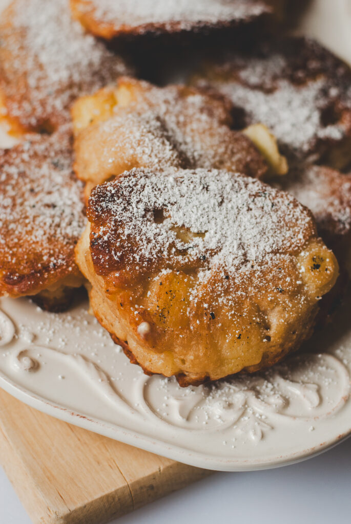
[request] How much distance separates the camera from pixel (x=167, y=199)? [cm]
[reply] 25.9 centimeters.
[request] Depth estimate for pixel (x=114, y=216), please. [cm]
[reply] 25.2 centimeters.
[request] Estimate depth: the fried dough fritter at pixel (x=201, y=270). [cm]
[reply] 25.4 centimeters.
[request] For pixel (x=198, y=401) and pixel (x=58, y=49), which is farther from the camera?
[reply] Pixel (x=58, y=49).
